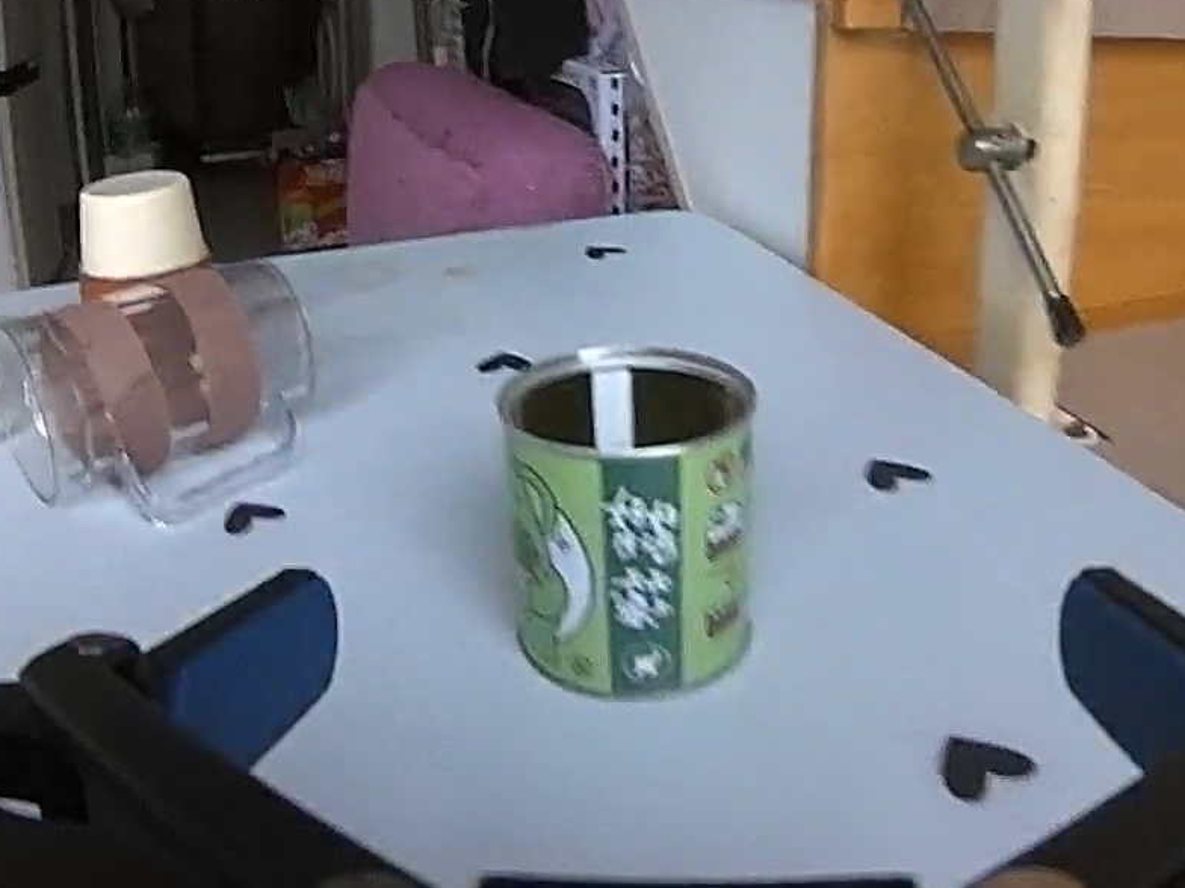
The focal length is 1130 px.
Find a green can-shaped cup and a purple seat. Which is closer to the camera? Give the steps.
Green can-shaped cup: pixel (628, 490), depth ≈ 29.2 cm
Purple seat: pixel (443, 156), depth ≈ 105.7 cm
Comparison: 29.2 < 105.7
Closer: green can-shaped cup
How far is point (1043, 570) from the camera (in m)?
0.376
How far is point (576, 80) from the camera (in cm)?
109.4
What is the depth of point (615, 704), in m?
0.312
